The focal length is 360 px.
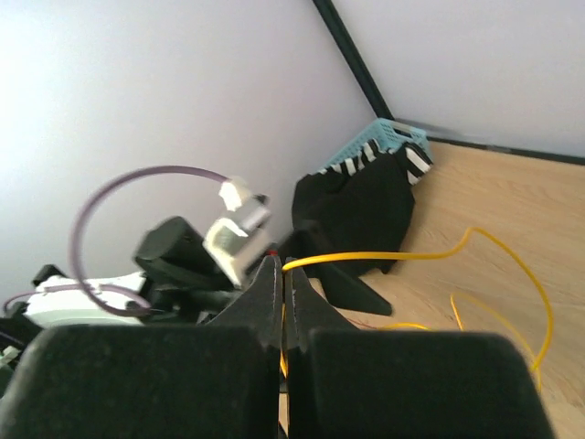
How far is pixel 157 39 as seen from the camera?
0.765 meters

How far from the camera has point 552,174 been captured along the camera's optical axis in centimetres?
65.9

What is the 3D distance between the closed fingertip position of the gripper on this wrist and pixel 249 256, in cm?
19.0

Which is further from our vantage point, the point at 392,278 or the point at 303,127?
the point at 303,127

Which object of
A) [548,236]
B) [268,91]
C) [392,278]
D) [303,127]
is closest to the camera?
[548,236]

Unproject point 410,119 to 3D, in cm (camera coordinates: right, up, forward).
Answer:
(32.9, 29.0, 101.4)

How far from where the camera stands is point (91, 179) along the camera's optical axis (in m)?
0.788

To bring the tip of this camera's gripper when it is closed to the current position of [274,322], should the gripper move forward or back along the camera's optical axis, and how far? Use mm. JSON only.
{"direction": "back", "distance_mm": 68}

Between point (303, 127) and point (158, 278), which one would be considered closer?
point (158, 278)

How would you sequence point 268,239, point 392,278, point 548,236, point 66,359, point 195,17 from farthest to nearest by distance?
point 195,17 > point 392,278 > point 548,236 > point 268,239 > point 66,359

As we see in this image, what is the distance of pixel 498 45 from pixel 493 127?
211mm

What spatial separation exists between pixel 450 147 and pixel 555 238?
1.197 feet

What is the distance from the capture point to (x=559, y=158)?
69.3 centimetres

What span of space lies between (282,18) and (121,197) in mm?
579

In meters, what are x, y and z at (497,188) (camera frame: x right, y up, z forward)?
(0.405, 0.066, 0.710)

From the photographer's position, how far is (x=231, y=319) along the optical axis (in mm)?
83

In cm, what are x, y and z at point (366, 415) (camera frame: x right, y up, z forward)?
(0.6, -1.6, 2.9)

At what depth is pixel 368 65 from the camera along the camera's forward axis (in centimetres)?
97.2

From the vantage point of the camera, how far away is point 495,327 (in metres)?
0.542

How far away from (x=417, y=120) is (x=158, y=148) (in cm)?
68.6

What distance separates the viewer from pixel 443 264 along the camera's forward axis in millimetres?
669

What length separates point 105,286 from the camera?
44.9 centimetres

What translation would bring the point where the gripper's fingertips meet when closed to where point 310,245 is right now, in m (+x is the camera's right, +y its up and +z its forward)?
(0.022, -0.007, 0.226)

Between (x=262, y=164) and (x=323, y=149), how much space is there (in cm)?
19.0

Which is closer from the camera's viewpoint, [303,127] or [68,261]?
[68,261]

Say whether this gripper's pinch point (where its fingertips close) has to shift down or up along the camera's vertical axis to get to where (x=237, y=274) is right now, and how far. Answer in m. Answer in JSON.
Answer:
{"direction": "down", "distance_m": 0.031}

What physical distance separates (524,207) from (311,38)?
2.112ft
